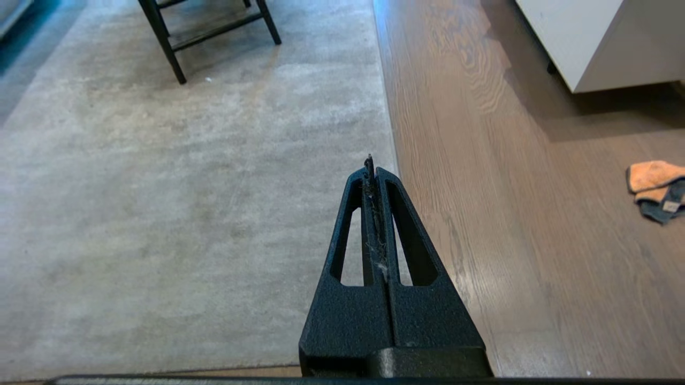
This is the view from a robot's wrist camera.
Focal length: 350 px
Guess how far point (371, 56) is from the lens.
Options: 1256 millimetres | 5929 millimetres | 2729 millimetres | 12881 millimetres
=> 1256 millimetres
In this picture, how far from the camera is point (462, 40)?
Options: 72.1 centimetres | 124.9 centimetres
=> 124.9 centimetres
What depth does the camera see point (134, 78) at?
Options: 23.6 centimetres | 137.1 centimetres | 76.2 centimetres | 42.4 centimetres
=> 137.1 centimetres
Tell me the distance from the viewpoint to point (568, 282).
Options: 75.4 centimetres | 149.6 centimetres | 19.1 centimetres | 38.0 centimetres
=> 75.4 centimetres
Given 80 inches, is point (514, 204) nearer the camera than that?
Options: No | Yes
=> Yes
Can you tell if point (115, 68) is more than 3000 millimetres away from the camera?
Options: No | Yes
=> No
